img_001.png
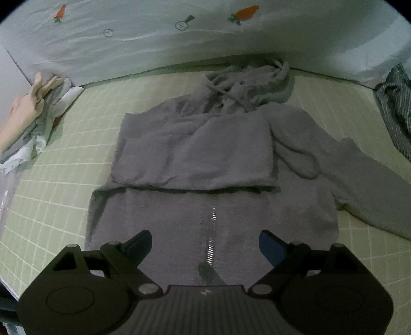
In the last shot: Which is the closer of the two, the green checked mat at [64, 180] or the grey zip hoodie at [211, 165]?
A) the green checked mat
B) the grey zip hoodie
B)
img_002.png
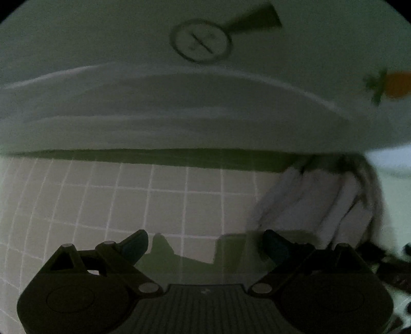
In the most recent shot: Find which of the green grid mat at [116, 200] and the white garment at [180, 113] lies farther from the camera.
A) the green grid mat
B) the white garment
A)
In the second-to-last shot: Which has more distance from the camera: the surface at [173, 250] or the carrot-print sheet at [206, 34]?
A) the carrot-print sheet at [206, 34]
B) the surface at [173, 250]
A)
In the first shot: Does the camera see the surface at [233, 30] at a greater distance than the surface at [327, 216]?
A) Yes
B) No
A)
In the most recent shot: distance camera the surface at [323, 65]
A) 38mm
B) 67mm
B)
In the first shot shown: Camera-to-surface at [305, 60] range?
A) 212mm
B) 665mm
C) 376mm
C)
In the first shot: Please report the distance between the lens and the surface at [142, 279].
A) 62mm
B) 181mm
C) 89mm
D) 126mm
A)
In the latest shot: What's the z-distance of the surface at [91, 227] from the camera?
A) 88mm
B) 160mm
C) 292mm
B)
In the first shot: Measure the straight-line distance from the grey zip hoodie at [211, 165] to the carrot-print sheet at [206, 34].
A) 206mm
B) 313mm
B)
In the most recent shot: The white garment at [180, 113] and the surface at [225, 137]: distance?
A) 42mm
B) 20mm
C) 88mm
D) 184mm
A)
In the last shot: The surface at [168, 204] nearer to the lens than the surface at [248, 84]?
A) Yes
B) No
B)
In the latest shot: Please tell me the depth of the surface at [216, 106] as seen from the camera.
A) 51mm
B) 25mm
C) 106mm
C)
